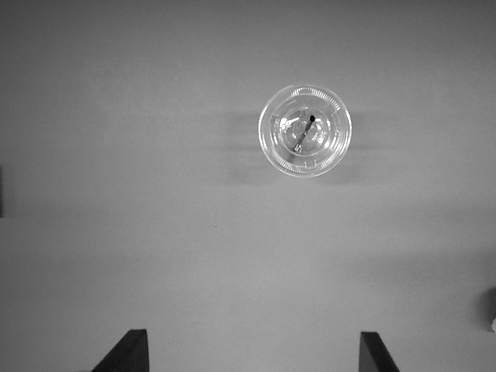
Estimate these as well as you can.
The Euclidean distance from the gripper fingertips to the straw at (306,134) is 26.4 cm.
